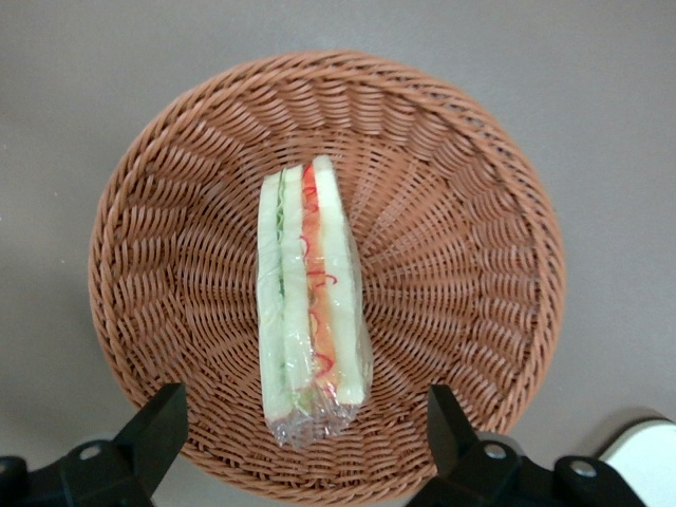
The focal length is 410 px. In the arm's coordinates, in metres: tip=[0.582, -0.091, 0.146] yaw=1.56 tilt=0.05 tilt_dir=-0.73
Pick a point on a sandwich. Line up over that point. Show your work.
Sandwich: pixel (308, 306)
Going straight down, the gripper lands at: (315, 365)
Gap right in the image: about -0.004 m
Gap up in the image: about 0.021 m
Image right, in the arm's axes = (cos(yaw), sin(yaw)) = (cos(1.56), sin(1.56)) = (0.011, 1.000)
Image up, in the arm's axes = (-sin(yaw), cos(yaw)) = (-1.000, 0.011)
Move = gap right * image right + gap up * image up = -0.004 * (0.011, 1.000) + 0.021 * (-1.000, 0.011) = (-0.021, -0.004) m
Target = tip + move = (0.582, -0.091) + (-0.021, -0.004) = (0.561, -0.095) m
Distance to move = sqrt((-0.021)^2 + (-0.004)^2) = 0.021 m
Lined up to begin with (within 0.02 m)? 0.021 >= 0.02, so no
